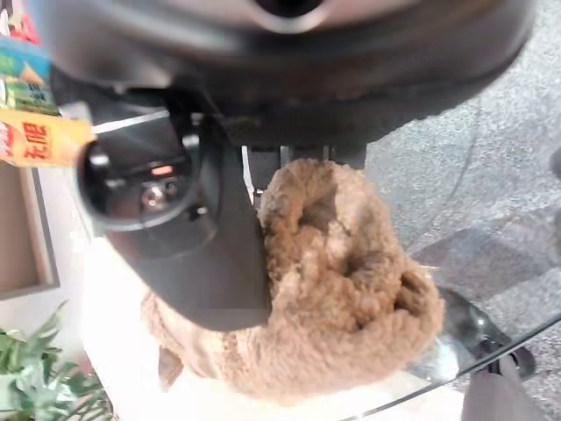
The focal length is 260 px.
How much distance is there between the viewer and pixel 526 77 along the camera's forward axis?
1.637 feet

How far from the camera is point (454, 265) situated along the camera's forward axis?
0.541 metres

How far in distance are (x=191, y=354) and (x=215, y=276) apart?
5.6 cm

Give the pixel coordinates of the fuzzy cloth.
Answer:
(341, 281)

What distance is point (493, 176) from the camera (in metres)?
0.510

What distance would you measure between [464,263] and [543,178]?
204mm

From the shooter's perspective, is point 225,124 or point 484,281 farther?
point 484,281

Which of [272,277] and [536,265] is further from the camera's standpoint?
[536,265]

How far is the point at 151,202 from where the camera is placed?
2.24 inches

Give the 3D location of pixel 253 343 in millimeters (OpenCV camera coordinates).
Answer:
(-8, 42, 88)

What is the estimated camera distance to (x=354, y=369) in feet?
0.265

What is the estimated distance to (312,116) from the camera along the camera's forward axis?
0.062m

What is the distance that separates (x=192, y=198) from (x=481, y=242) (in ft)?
2.049

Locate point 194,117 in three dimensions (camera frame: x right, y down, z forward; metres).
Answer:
(-0.019, -0.023, 0.061)

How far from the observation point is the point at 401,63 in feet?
0.160

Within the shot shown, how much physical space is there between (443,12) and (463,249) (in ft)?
2.007

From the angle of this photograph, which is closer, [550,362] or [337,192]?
[337,192]

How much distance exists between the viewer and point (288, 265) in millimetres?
87
